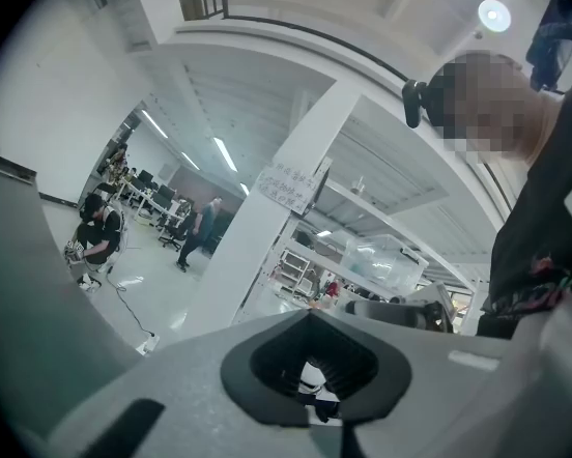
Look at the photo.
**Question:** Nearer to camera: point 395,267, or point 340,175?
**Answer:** Point 395,267.

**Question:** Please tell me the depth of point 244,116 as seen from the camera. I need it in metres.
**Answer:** ~2.25 m.

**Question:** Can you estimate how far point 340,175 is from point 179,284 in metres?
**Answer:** ~3.29 m.

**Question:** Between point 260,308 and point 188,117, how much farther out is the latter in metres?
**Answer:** ~2.04 m.

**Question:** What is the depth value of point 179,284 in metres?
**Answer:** ~2.38 m.

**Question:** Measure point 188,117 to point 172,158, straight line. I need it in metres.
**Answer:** ~2.77 m.

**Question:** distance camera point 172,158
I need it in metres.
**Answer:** ~4.92 m.

